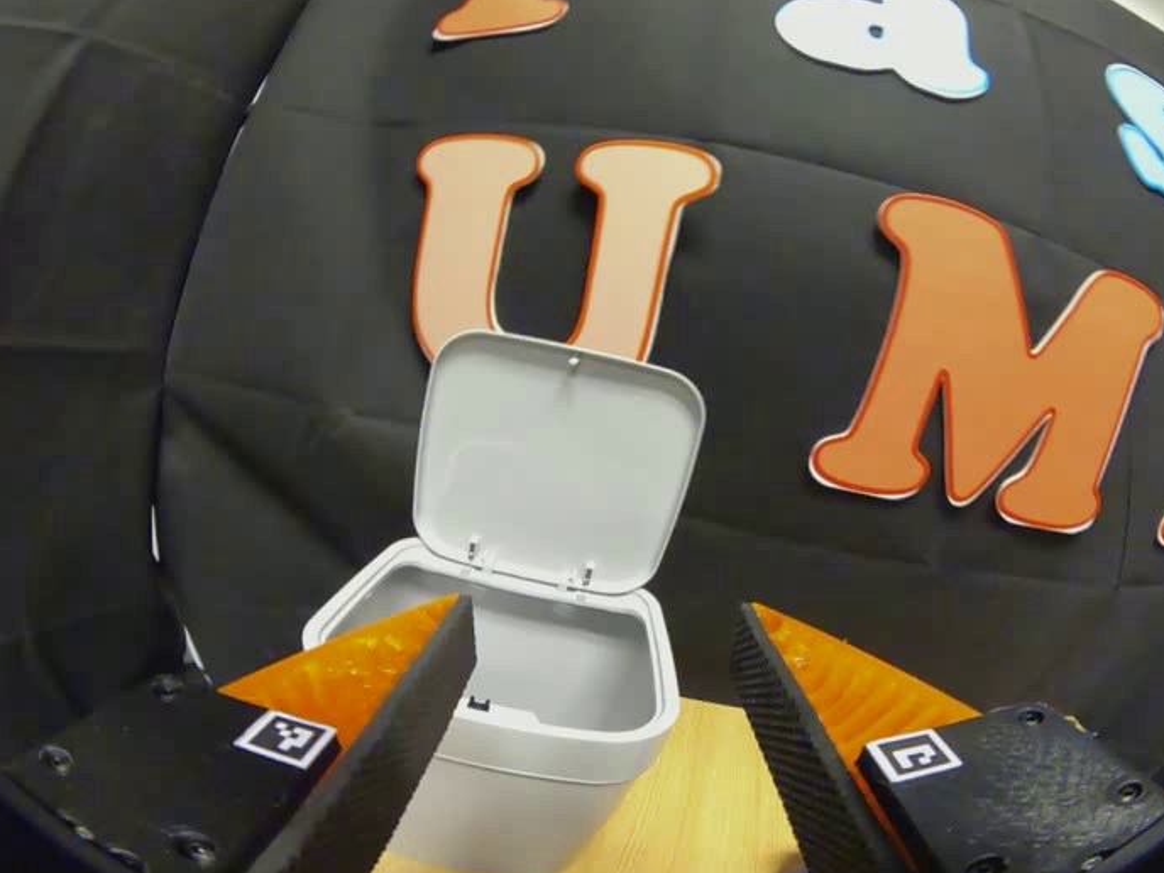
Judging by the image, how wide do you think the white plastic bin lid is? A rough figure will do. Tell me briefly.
The physical width of the white plastic bin lid comes out to 207 millimeters.
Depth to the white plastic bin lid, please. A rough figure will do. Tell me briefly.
From the lens, the white plastic bin lid is about 396 millimeters away.
